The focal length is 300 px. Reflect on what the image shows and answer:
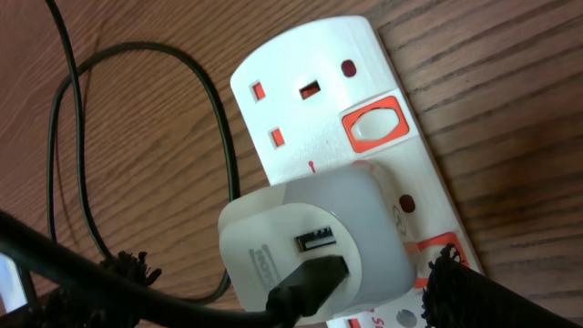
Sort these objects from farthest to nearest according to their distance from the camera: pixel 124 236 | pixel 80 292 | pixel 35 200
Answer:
1. pixel 35 200
2. pixel 124 236
3. pixel 80 292

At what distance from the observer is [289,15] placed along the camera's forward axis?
0.479ft

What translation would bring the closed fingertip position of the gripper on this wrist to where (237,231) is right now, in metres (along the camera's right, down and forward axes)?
(-0.018, -0.011, 0.008)

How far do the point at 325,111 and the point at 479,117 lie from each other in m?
0.060

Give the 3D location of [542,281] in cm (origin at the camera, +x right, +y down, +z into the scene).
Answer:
(9.7, 4.5, 11.2)

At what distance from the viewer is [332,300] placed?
0.288ft

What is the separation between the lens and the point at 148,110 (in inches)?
8.01

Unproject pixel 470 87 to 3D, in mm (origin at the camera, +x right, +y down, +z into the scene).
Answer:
(71, -29, 114)

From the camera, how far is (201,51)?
0.175 m

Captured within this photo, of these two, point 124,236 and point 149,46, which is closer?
point 149,46

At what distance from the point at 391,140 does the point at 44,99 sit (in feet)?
1.013

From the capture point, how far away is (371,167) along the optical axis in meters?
0.097

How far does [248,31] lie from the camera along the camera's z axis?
15.8cm

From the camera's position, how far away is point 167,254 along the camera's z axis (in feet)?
0.702

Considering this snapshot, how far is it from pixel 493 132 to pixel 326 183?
0.240 ft

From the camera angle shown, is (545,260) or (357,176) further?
(545,260)

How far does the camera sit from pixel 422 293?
108 millimetres

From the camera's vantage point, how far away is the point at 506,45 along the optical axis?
108 mm

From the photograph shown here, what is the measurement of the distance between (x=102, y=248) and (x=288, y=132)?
219 millimetres

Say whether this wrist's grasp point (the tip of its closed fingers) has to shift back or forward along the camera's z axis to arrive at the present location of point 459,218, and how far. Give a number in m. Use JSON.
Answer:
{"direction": "forward", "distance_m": 0.019}

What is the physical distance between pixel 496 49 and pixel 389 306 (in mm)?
106

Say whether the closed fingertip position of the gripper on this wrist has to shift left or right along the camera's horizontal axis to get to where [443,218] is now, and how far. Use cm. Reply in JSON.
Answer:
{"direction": "right", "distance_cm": 5.6}

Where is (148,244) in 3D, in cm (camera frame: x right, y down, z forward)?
(-10.7, 6.2, 22.3)

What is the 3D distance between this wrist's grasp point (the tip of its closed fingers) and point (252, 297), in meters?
0.020

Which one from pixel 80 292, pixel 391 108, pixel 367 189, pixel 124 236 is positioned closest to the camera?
pixel 80 292

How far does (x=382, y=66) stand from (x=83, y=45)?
23.6 centimetres

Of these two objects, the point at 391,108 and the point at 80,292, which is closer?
the point at 80,292
